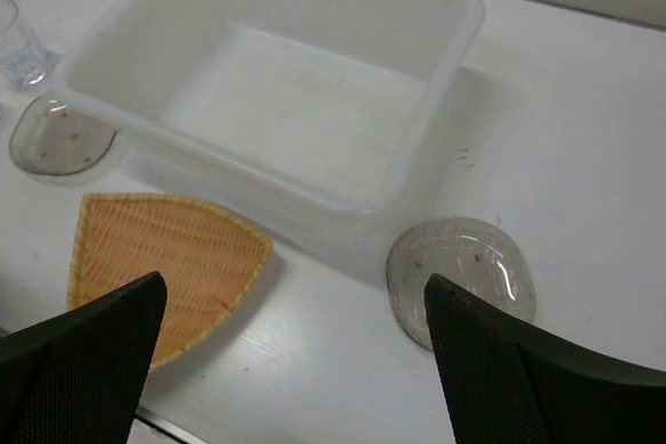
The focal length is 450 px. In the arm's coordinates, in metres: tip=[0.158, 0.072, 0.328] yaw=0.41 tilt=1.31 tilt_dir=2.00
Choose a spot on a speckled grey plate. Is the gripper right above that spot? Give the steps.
Speckled grey plate: at (460, 273)
Spot straight below the gripper: (335, 383)
Gap right in the picture ~ 0.133 m
Gap up in the picture ~ 0.109 m
Picture right, in the arm's axes = (cos(yaw), sin(yaw)) = (cos(0.41), sin(0.41)) = (0.917, 0.399)
Picture up, in the arm's axes = (-sin(yaw), cos(yaw)) = (-0.399, 0.917)
Move = gap right * picture right + gap up * picture up = 0.133 * (0.917, 0.399) + 0.109 * (-0.399, 0.917) = (0.078, 0.153) m
Target = tip + move = (0.158, 0.072) + (0.078, 0.153) = (0.236, 0.225) m
Distance to move = sqrt(0.078**2 + 0.153**2) = 0.172 m
Lined up (within 0.02 m)? 0.172 >= 0.02, so no
